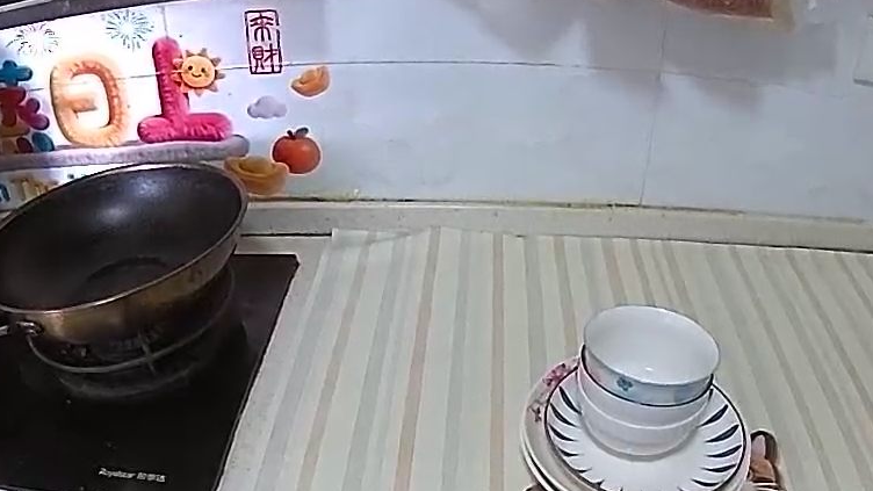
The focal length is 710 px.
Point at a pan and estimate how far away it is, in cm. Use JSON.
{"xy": [107, 254], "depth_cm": 72.4}
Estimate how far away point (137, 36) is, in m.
0.746
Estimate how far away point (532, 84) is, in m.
0.784
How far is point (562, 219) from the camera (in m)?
0.889
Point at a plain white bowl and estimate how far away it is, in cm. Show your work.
Location: (656, 359)
Endpoints: (583, 344), (715, 367)
Size in pixels = sqrt((715 - 583)^2 + (367 - 344)^2) = 134 px
Real size: about 10.7 cm
Distance from the camera = focal length * real size / size in pixels = 710 * 10.7 / 134 = 56.7 cm
